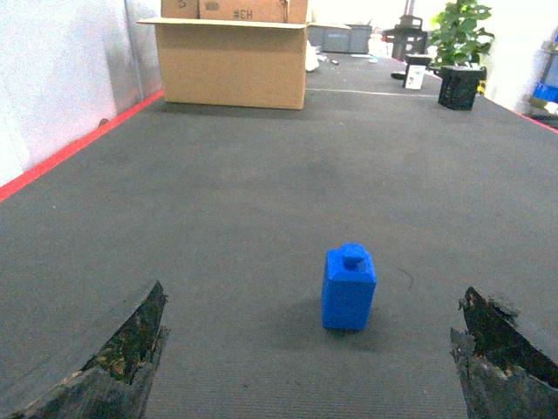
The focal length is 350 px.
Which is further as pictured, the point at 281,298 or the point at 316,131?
the point at 316,131

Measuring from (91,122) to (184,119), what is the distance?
0.239 m

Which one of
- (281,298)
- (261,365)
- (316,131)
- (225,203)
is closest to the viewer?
(261,365)

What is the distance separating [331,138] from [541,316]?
640 millimetres

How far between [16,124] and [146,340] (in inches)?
30.46

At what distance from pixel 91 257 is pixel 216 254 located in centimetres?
16.1

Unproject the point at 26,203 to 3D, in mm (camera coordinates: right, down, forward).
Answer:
(-426, -23, 573)

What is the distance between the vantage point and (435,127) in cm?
105.1

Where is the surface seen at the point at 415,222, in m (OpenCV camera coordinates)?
(0.205, 0.007, 0.566)

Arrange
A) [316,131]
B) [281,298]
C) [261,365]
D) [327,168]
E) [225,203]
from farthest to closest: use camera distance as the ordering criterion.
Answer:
[316,131], [327,168], [225,203], [281,298], [261,365]

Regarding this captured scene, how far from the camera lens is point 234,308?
0.391 m

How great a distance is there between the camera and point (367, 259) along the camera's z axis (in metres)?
0.352

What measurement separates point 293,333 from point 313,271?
0.104 meters

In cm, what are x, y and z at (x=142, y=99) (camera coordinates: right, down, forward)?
(-49.8, -41.0, 120.9)

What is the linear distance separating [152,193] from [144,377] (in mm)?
579

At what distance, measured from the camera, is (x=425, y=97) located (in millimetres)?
1440

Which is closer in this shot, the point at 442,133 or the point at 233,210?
the point at 233,210

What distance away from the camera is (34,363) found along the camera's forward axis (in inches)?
12.64

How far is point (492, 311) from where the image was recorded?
0.288ft

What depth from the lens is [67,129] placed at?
0.814 m

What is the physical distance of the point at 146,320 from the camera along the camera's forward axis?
8.9cm

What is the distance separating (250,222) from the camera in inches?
21.49

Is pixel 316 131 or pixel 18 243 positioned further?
pixel 316 131
